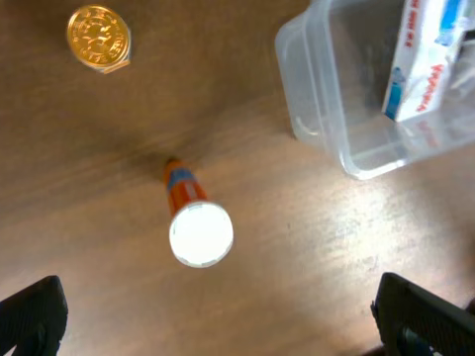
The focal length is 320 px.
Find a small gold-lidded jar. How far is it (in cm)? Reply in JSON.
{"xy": [98, 33], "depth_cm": 21.3}
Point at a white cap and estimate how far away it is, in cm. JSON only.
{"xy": [201, 228], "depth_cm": 17.1}
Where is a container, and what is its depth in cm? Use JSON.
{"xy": [342, 59], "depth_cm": 31.0}
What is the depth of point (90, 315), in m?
0.316
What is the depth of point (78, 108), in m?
0.272
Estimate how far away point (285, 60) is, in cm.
29.4
